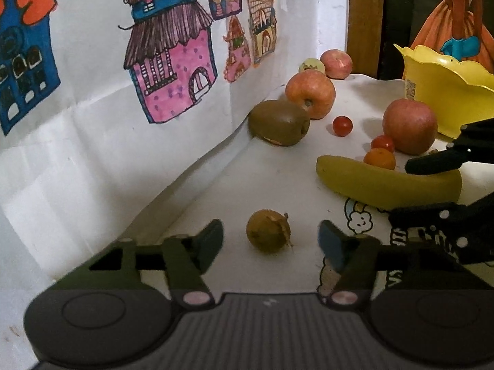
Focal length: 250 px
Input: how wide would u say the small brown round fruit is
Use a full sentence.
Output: The real-world width of the small brown round fruit is close to 2.8 cm.
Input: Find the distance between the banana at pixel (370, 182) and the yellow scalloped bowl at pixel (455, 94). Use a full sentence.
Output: Measured in 3D, the distance from the banana to the yellow scalloped bowl is 17.5 cm.
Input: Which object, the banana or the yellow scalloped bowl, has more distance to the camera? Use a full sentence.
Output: Between the banana and the yellow scalloped bowl, the more distant from the lens is the yellow scalloped bowl.
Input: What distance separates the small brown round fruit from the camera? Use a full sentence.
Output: The small brown round fruit is at a depth of 15.5 cm.
